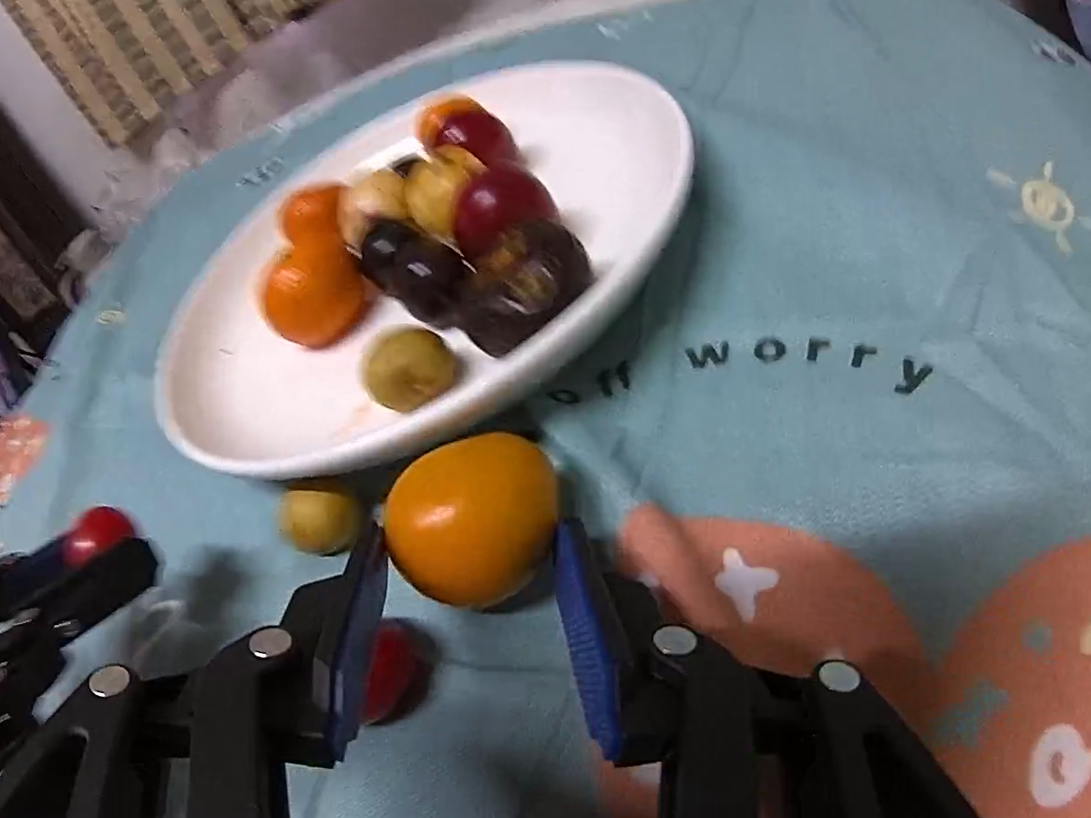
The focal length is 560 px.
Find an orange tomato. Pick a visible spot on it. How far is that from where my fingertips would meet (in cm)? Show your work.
Where the fingertips would meet: at (480, 549), depth ~ 12.9 cm
Orange tomato: at (475, 532), depth ~ 10.9 cm
Forward = object depth - fingertip depth = 10.9 - 12.9 = -2.0 cm
Right of the fingertips ~ -0.1 cm
Down from the fingertips ~ -0.9 cm
Straight-line distance = sqrt(forward**2 + right**2 + down**2) = sqrt((-2.0)**2 + (-0.1)**2 + (-0.9)**2) = 2.2 cm
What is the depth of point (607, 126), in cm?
22.5
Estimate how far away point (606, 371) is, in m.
0.169
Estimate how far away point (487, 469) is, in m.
0.115
